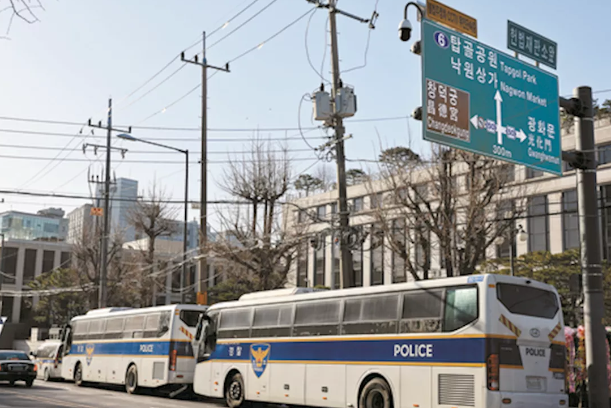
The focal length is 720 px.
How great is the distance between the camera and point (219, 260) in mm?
38148

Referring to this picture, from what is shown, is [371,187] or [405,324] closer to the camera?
[405,324]

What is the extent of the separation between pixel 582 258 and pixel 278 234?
70.0 ft

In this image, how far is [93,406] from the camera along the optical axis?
17.8m

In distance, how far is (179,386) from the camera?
24.5 metres

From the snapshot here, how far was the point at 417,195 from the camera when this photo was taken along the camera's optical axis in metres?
24.4

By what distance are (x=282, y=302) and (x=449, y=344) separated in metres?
6.06

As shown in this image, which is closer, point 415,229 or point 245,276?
point 415,229

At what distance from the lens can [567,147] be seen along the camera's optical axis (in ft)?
154

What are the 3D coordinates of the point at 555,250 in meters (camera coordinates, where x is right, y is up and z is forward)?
(18.50, -3.46, 53.49)

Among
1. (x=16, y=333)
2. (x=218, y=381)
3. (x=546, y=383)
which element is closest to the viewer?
(x=546, y=383)

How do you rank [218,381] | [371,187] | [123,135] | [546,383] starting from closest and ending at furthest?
1. [546,383]
2. [218,381]
3. [371,187]
4. [123,135]

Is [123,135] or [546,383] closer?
[546,383]

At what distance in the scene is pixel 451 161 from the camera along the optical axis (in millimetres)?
23508

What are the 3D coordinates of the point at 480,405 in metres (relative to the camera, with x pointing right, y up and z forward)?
(3.14, -3.62, 12.95)

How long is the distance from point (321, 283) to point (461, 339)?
179 feet

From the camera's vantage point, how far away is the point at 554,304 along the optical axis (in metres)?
14.7

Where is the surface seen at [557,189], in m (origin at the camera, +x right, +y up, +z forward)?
(18.12, 1.03, 52.09)

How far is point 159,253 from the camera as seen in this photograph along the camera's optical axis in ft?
243

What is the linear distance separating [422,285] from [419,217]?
9.09 metres

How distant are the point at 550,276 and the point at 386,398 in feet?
89.3

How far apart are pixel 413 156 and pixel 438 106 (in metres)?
11.3

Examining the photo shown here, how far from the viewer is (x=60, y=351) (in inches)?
1336
